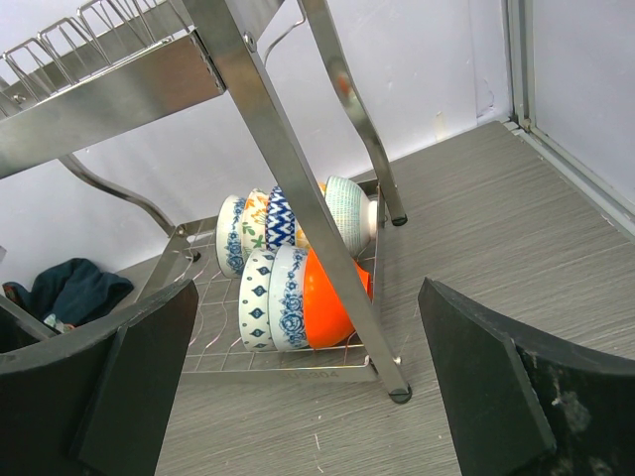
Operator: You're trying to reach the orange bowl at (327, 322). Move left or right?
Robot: Right
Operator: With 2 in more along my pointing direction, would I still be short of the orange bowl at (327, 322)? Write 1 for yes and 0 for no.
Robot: 1
